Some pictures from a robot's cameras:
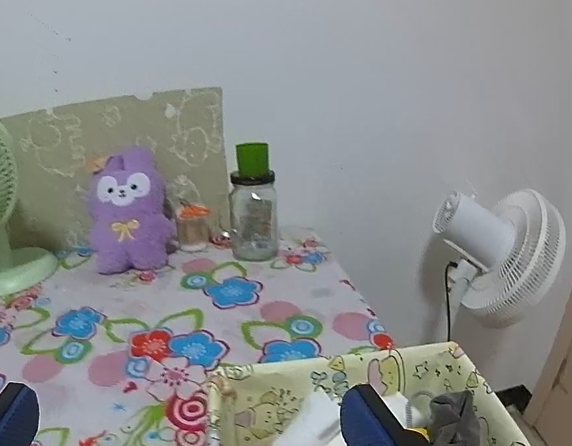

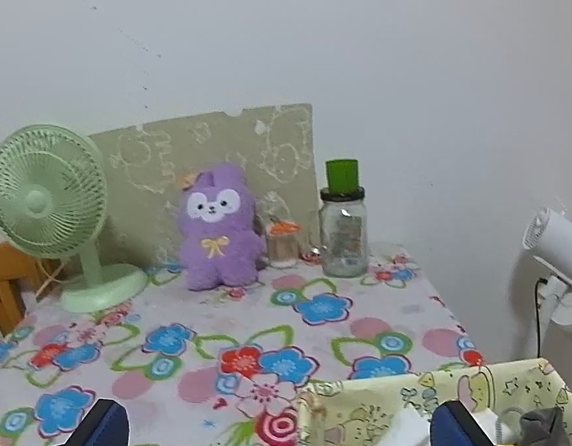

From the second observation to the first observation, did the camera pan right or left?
right
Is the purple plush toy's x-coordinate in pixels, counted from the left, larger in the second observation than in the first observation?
yes
